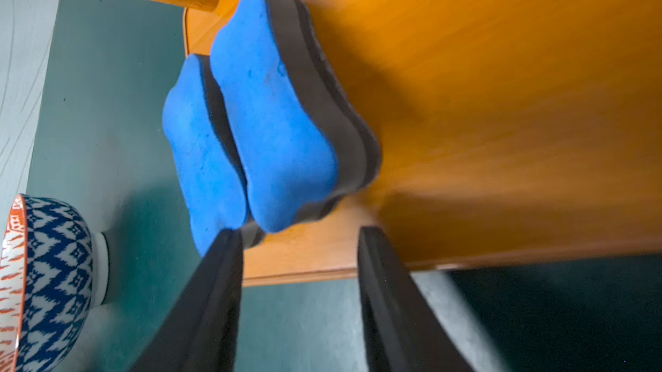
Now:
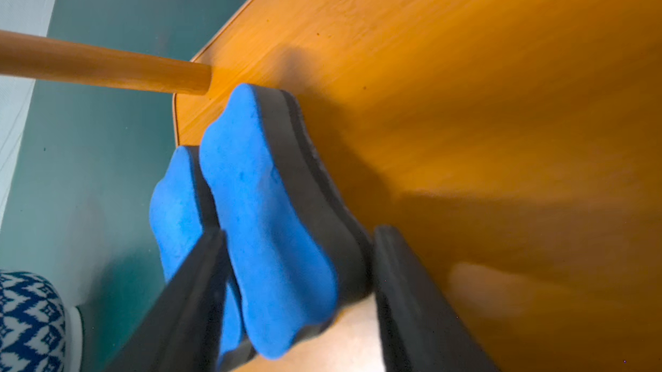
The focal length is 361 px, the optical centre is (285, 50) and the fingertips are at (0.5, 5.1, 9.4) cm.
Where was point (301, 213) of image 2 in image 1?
[305, 103]
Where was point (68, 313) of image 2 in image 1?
[94, 236]
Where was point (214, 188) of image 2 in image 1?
[224, 87]
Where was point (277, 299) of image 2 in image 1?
[280, 180]
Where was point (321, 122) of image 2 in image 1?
[326, 26]
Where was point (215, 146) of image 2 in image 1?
[225, 48]
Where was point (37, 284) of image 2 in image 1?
[63, 207]
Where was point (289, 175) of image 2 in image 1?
[295, 70]
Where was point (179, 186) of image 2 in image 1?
[190, 91]
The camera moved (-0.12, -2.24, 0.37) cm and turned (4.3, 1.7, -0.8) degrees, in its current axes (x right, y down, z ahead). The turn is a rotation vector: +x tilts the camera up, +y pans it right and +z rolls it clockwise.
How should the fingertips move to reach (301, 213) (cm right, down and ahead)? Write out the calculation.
Same point in image 1: (305, 103)
Lens distortion: small, but non-square pixels can throw off triangulation
Depth by eye ~ 10.1 cm
Right of the camera ~ 0.4 cm
Down from the camera ~ 4.3 cm
Offset = (right, down, depth) - fingertips = (0.4, 4.3, 10.1) - (0.5, 5.1, 9.4) = (-0.1, -0.8, 0.7) cm
Between the fingers? maybe
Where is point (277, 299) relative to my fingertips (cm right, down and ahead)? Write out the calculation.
Same point in image 1: (280, 180)
Lens distortion: small
With the camera's turn undone = (280, 180) rotated by (-4.3, -1.7, 0.8) degrees = (267, 211)
Disparity in y = 211 - 299 = -88 px
Pixels from centre = 211 - 50 = 161 px
Depth = (focal length * move down - pixels from centre * move ahead) / disparity = (361 * (-2.24) - 161 * 0.37) / (-88) = (-808.64 - 59.57) / (-88) = -868.21 / (-88) = 9.9 cm
Right of the camera ~ -0.2 cm
Down from the camera ~ 6.4 cm
Offset = (right, down, depth) - fingertips = (-0.2, 6.4, 9.9) - (0.5, 5.1, 9.4) = (-0.7, 1.3, 0.5) cm
Between the fingers? maybe
